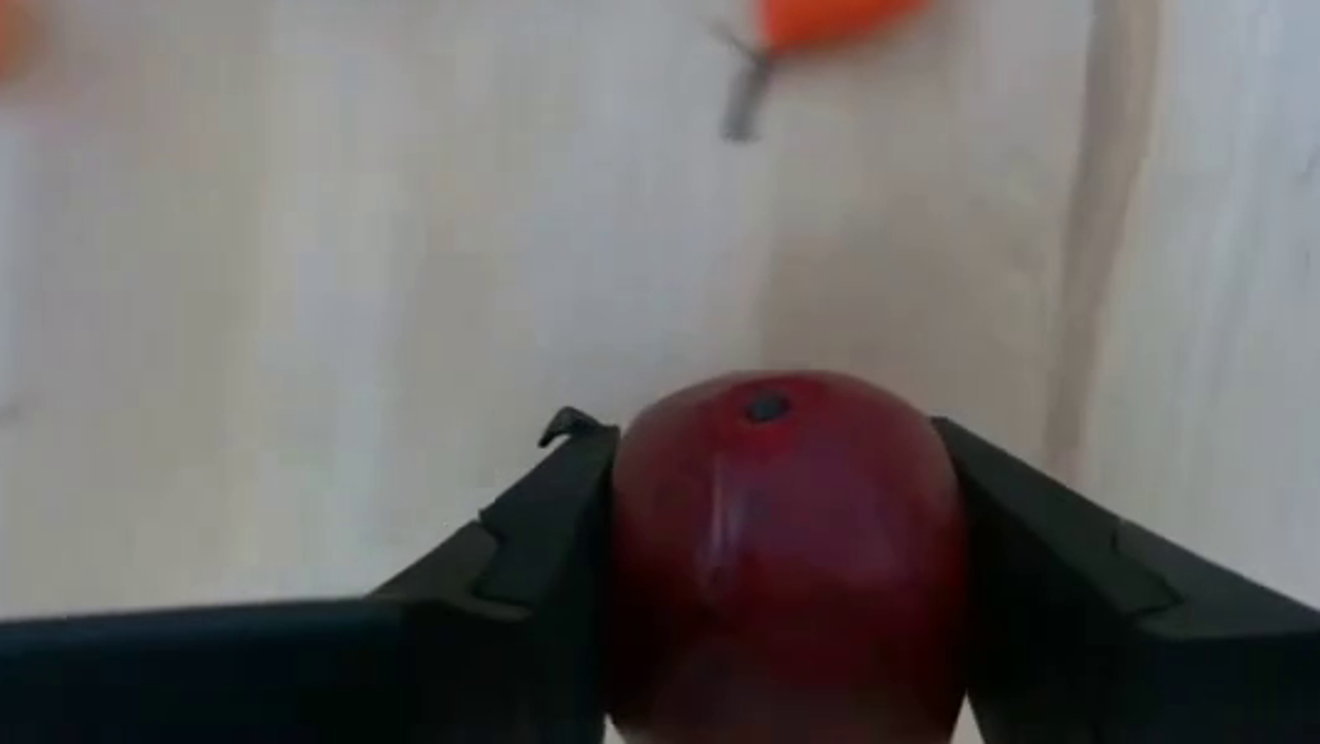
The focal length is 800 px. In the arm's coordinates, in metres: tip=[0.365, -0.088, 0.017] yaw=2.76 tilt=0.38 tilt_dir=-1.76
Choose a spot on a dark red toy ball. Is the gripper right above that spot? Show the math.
Dark red toy ball: at (784, 535)
Where the gripper would land: (771, 447)
Gap right in the picture ≈ 0.001 m
Gap up in the picture ≈ -0.003 m
Picture right, in the arm's axes = (cos(yaw), sin(yaw)) = (cos(2.76), sin(2.76)) = (-0.928, 0.372)
Picture up, in the arm's axes = (-sin(yaw), cos(yaw)) = (-0.372, -0.928)
Move = gap right × picture right + gap up × picture up = 0.001 × (-0.928, 0.372) + (-0.003) × (-0.372, -0.928) = (0.000, 0.003) m
Target = tip + move = (0.365, -0.088) + (0.000, 0.003) = (0.365, -0.085) m
Length of the move = √(0.000² + 0.003²) = 0.003 m
Lined up (within 0.02 m)? 0.003 < 0.02, so yes
